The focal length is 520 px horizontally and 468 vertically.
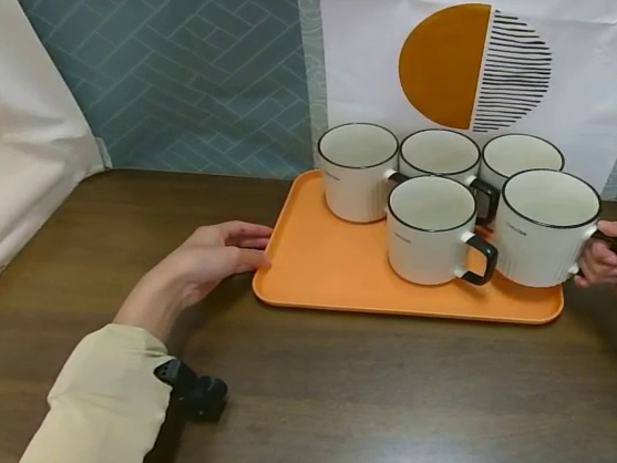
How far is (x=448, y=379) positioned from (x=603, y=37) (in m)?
0.377

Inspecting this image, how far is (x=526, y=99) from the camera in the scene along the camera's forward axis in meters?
0.511

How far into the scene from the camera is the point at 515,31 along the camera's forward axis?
0.457 meters

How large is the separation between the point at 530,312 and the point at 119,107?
49.4 centimetres

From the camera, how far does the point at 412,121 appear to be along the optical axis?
22.13 inches

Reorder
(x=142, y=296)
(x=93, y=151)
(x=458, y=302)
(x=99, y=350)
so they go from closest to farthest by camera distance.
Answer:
(x=99, y=350)
(x=142, y=296)
(x=458, y=302)
(x=93, y=151)

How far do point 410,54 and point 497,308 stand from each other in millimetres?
289

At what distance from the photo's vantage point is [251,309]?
1.730 ft

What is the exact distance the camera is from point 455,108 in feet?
1.763

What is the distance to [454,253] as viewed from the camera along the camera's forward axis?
0.496 metres

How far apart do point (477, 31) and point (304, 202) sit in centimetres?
27.6

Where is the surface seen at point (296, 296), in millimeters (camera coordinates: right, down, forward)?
(-10, 70, 525)

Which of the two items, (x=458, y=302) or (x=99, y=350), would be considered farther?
(x=458, y=302)

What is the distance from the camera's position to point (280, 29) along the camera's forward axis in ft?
1.706

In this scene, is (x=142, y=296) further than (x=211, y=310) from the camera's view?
No

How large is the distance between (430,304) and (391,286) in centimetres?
4.6

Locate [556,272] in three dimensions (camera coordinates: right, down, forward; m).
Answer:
(0.224, 0.042, 0.442)

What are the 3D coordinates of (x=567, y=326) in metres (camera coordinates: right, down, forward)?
(0.241, 0.100, 0.453)

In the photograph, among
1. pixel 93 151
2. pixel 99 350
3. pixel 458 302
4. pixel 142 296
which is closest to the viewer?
pixel 99 350

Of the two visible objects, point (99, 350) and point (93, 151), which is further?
point (93, 151)

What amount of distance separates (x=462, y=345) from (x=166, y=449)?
10.05 inches

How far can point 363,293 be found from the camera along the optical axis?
51.7 centimetres

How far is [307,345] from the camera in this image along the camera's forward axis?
19.33 inches
